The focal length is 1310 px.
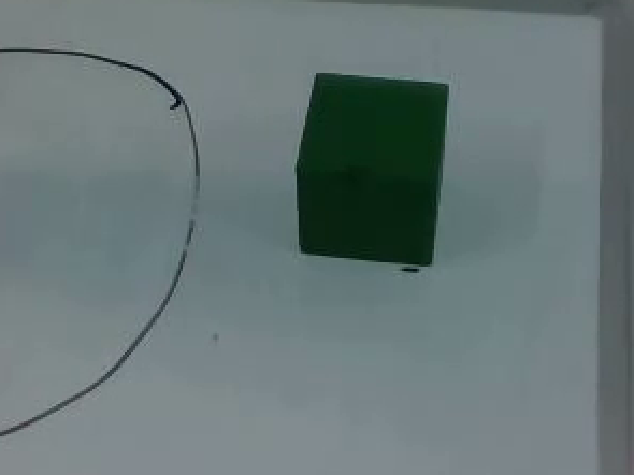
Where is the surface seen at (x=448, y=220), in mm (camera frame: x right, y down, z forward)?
(50, -7, 502)

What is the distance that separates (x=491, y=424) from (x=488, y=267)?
0.226 feet

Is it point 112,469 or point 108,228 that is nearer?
point 112,469

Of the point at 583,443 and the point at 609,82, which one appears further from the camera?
the point at 609,82

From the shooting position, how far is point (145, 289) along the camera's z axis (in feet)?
1.592

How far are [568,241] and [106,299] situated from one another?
0.569ft

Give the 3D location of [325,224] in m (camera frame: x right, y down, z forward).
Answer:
(0.003, -0.005, 0.475)

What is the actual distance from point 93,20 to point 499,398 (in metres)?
0.270

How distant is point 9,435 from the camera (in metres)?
0.445

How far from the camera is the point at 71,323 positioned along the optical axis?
1.562 feet

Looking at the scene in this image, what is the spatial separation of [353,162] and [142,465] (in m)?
0.126

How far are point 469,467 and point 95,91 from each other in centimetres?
24.1

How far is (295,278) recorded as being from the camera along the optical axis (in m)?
0.486

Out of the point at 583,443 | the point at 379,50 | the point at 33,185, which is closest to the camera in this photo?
the point at 583,443

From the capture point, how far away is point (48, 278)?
1.613 feet

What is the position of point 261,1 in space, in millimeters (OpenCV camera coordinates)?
(-26, -108, 598)

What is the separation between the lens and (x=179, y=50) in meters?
0.578

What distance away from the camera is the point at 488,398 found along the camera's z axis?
1.464 feet

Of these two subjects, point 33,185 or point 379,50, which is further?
point 379,50

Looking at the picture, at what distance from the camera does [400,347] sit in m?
0.463

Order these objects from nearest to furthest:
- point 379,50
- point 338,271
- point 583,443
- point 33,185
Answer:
point 583,443 < point 338,271 < point 33,185 < point 379,50

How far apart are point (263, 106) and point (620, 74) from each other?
14.9cm

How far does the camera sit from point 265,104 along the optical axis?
551 millimetres
